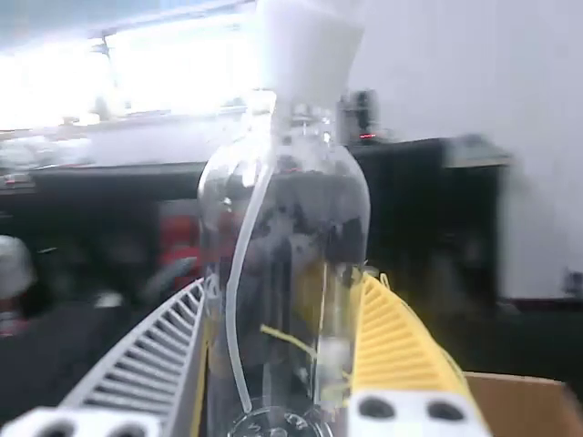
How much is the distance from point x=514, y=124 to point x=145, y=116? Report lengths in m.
Best guess: 1.69 m.
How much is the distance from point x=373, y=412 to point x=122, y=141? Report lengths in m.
Best guess: 2.31 m.
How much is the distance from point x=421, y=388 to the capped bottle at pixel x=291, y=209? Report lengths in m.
Best guess: 0.04 m.
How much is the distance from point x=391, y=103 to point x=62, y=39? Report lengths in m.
Best guess: 1.76 m.
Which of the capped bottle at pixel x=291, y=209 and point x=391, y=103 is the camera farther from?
Point x=391, y=103, by depth.
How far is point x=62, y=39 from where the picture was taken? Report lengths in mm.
Around 2209 mm.
